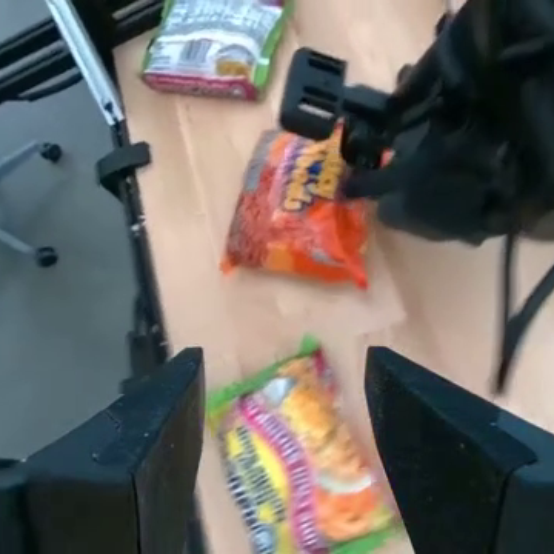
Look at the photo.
With the gripper as reference, the barcode at pixel (x=194, y=53) sits to the left.
The distance between the lens and the barcode at pixel (x=194, y=53) is 0.485 meters.
Seen from the hand camera, aiming at the barcode at pixel (x=194, y=53) calls for a shift up.
